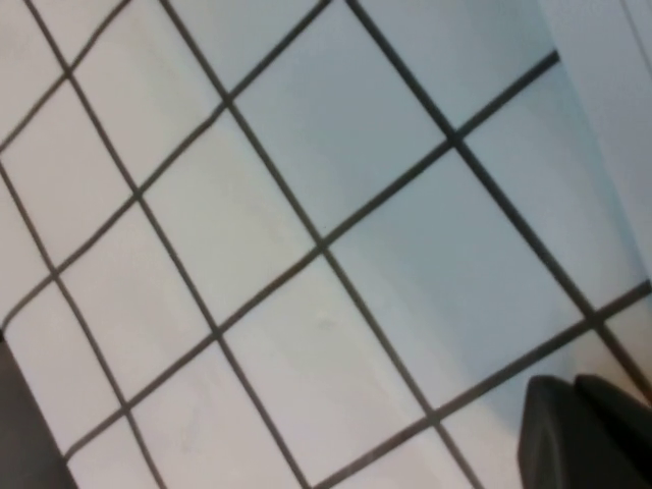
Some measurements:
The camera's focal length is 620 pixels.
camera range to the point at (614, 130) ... 12.8 cm
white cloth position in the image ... (306, 255)
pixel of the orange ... Not found
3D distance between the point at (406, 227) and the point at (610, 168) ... 4.7 cm
